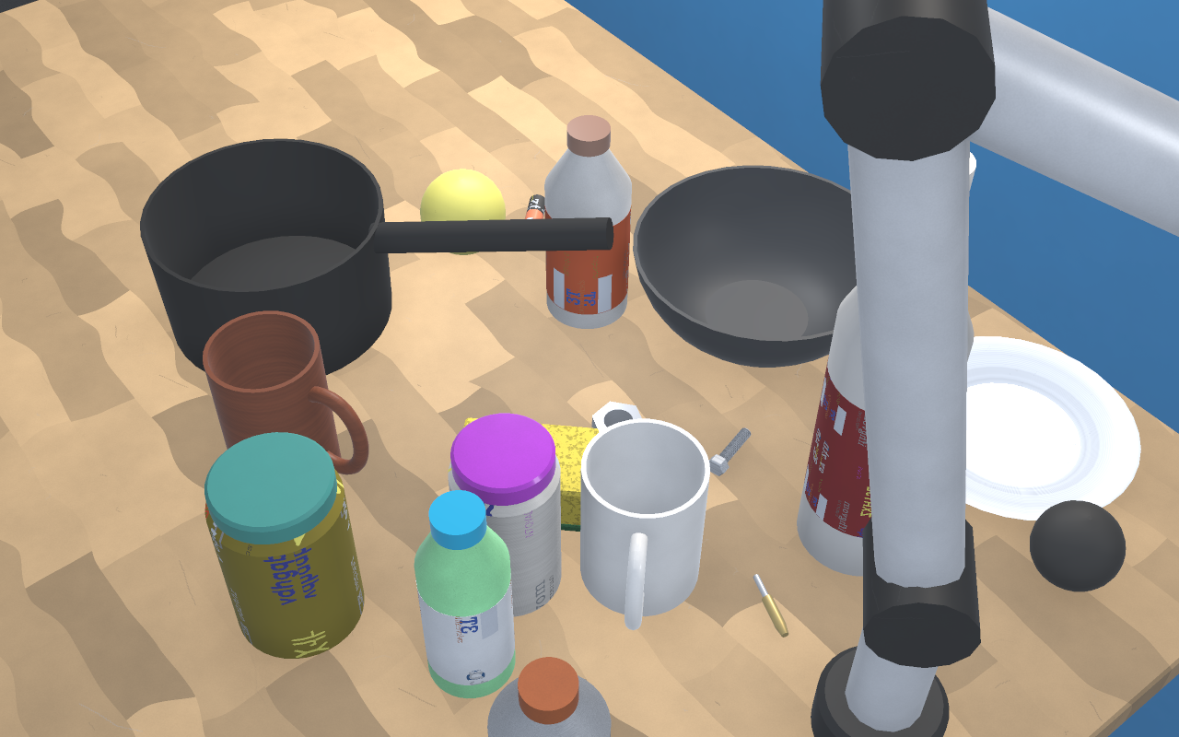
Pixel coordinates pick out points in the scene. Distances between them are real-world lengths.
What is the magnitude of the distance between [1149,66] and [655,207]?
17.10 inches

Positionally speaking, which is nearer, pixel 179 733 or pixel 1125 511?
pixel 179 733

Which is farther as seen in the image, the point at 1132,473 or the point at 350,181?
the point at 350,181

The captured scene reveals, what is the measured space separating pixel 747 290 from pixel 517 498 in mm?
355

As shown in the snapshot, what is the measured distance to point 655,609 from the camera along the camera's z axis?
2.744ft

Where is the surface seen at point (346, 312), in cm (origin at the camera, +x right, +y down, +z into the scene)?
(-17.1, -3.9, 95.5)

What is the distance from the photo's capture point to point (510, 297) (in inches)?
40.95

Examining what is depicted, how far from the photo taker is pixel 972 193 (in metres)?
1.324

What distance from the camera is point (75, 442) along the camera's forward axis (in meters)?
0.934

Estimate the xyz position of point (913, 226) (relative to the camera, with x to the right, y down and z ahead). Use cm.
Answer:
(11.9, -5.2, 49.5)

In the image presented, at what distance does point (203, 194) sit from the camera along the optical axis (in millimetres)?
1021

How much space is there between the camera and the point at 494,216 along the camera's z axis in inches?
40.85

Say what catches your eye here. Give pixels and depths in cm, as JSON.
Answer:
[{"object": "jar", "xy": [285, 543], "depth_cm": 73.7}, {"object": "plate", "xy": [1043, 431], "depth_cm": 94.4}]

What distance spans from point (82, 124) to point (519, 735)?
77.1 centimetres

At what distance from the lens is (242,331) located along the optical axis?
869mm

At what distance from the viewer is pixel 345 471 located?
2.887 ft

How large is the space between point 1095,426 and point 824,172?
24.15 inches

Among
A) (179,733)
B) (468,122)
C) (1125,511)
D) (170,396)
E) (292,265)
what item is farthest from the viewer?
(468,122)
